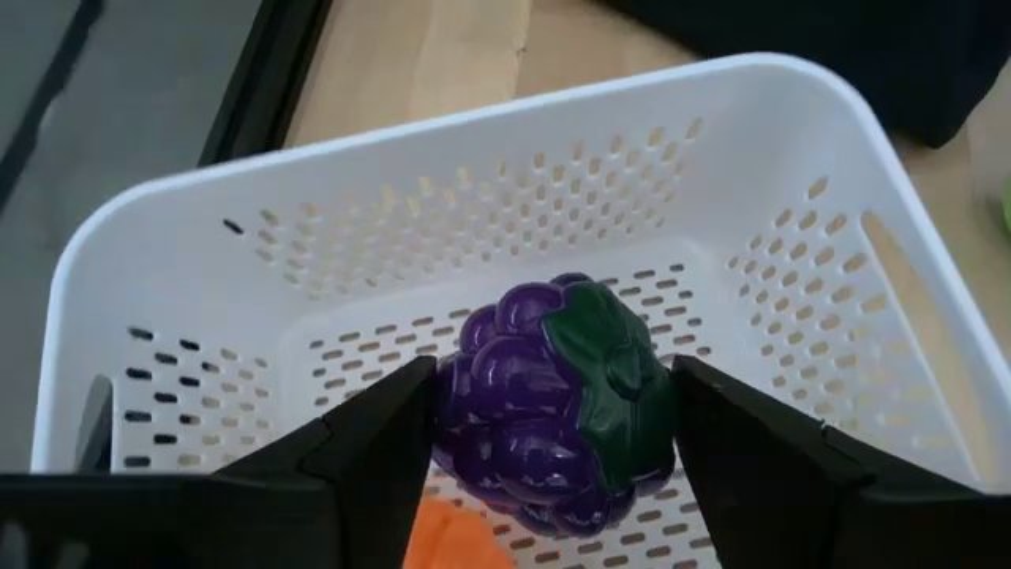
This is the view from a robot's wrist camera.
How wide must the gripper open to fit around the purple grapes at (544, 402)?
43 mm wide.
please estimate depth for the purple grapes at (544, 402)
Depth: 85 mm.
